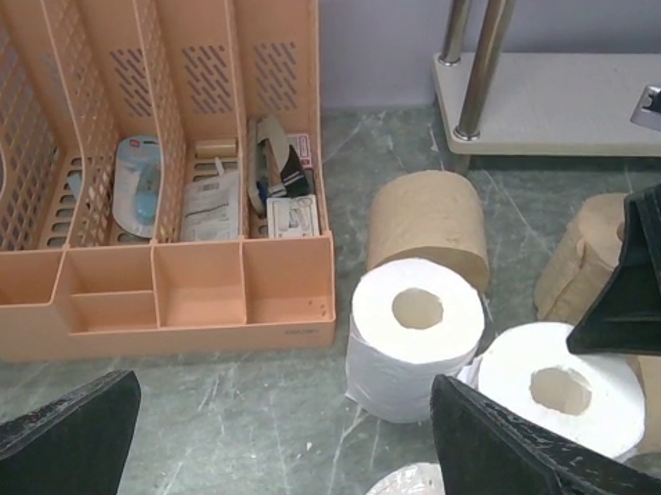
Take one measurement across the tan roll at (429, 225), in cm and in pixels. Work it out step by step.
Physical size ≈ 11.3 cm
Edge pixels: (370, 214), (484, 235)
Size in the image = √((484 - 370)² + (235 - 214)²) = 116 px
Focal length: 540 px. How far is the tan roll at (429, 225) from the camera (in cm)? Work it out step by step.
Distance from the camera = focal length · physical size / size in the image = 540 · 11.3 / 116 = 52.6 cm
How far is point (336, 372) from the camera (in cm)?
51.4
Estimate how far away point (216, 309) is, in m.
0.537
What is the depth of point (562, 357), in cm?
38.7
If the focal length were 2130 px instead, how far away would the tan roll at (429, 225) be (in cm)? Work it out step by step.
Distance from the camera = focal length · physical size / size in the image = 2130 · 11.3 / 116 = 207.5 cm
